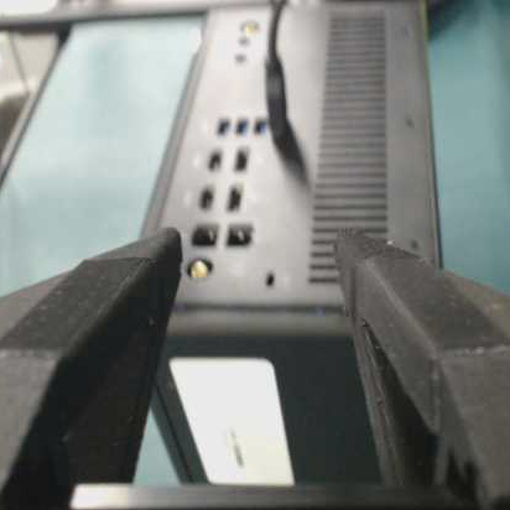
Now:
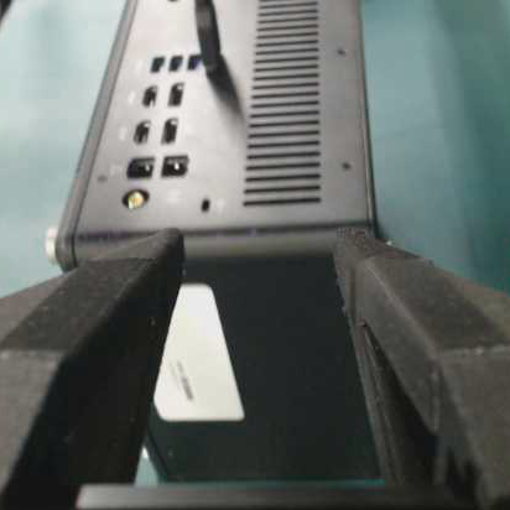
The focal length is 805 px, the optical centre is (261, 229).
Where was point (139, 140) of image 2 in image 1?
[203, 206]
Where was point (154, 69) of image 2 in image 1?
[219, 132]
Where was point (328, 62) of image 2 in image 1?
[396, 133]
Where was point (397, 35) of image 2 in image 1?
[456, 86]
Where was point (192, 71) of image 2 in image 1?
[258, 135]
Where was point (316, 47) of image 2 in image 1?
[383, 115]
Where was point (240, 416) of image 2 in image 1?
[290, 483]
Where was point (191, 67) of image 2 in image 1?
[257, 131]
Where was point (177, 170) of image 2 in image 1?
[242, 240]
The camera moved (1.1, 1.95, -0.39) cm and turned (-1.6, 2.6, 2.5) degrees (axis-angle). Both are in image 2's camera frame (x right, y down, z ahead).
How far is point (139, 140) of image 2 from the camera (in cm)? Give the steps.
Same point in image 1: (203, 206)
Lens distortion: small
Corrected for the turn = (203, 206) rotated by (1.6, -2.6, -2.5) degrees = (165, 187)
Disparity in y = 187 - 140 = 47 px
Pixels from centre = 187 - 229 = -42 px
Depth = (focal length * move down - pixels from centre * move ahead) / disparity = (805 * 1.95 - (-42) * (-0.39)) / 47 = (1569.75 - 16.38) / 47 = 1553.37 / 47 = 33.1 cm
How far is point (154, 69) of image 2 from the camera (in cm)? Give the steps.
Same point in image 1: (219, 132)
Lens distortion: small
Corrected for the turn = (219, 132) rotated by (1.6, -2.6, -2.5) degrees = (177, 111)
Disparity in y = 111 - 69 = 42 px
Pixels from centre = 111 - 229 = -118 px
Depth = (focal length * move down - pixels from centre * move ahead) / disparity = (805 * 1.95 - (-118) * (-0.39)) / 42 = (1569.75 - 46.02) / 42 = 1523.73 / 42 = 36.3 cm
